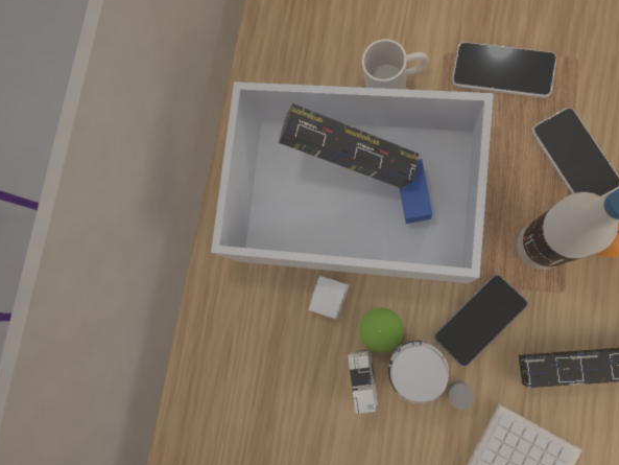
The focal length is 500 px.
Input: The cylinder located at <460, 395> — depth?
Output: 0.710 m
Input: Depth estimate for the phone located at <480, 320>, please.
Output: 0.750 m
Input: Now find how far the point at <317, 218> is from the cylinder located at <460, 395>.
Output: 0.356 m
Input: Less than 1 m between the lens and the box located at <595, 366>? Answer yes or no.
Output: yes
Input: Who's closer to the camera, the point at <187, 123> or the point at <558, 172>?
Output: the point at <558, 172>
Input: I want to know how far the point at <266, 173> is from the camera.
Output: 0.861 m
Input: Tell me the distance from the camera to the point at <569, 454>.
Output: 0.688 m
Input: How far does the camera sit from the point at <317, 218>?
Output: 0.831 m
